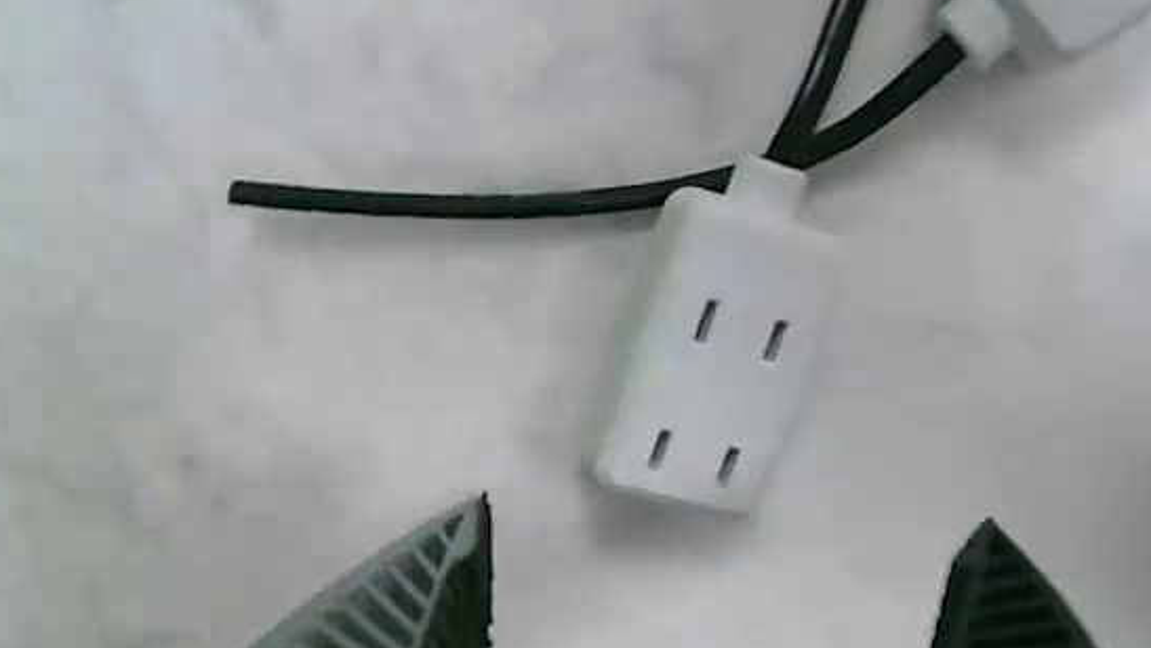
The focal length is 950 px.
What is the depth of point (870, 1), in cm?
16.0
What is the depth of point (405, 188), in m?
0.179
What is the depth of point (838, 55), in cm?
15.9
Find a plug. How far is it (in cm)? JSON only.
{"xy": [737, 280], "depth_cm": 16.1}
